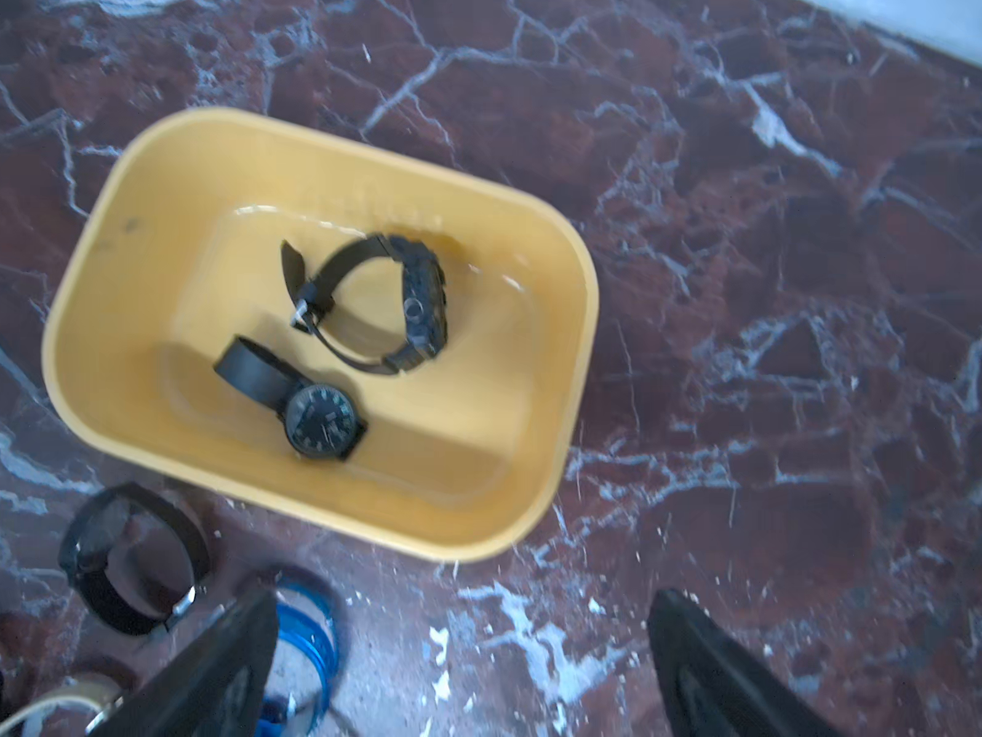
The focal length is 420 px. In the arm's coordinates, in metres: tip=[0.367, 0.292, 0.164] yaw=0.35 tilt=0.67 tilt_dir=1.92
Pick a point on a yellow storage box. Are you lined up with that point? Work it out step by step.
Yellow storage box: pixel (137, 285)
Spot straight below the gripper: (463, 540)
Gap right in the image: about -0.179 m
Gap up in the image: about 0.119 m
Image right, in the arm's axes = (cos(yaw), sin(yaw)) = (cos(0.35), sin(0.35)) = (0.939, 0.343)
Image up, in the arm's axes = (-sin(yaw), cos(yaw)) = (-0.343, 0.939)
Move = gap right * image right + gap up * image up = -0.179 * (0.939, 0.343) + 0.119 * (-0.343, 0.939) = (-0.209, 0.050) m
Target = tip + move = (0.367, 0.292) + (-0.209, 0.050) = (0.158, 0.342) m
Distance to move = sqrt((-0.209)^2 + 0.050^2) = 0.215 m
Lined up (within 0.02 m)? 0.215 >= 0.02, so no
